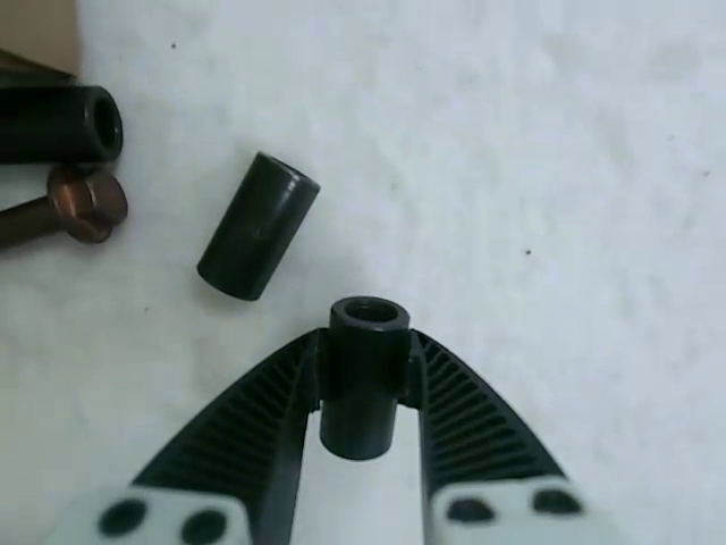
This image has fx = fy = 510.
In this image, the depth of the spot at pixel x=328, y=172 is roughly 137 mm.
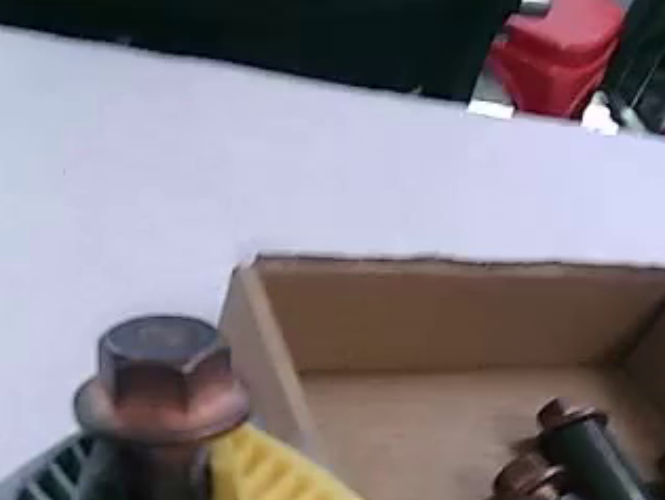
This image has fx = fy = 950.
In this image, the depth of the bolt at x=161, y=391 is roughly 107 mm.
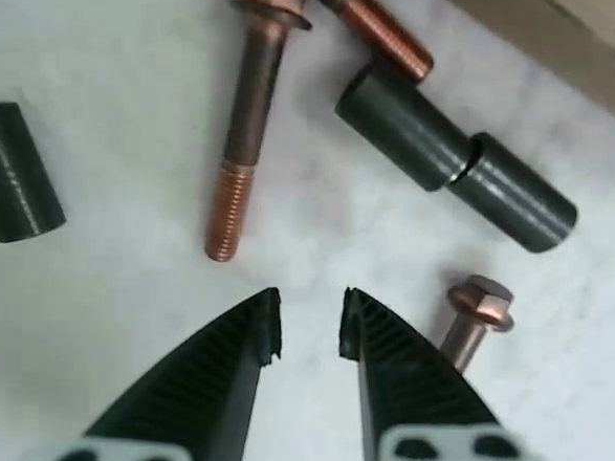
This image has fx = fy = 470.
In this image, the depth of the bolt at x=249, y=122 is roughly 121 mm.
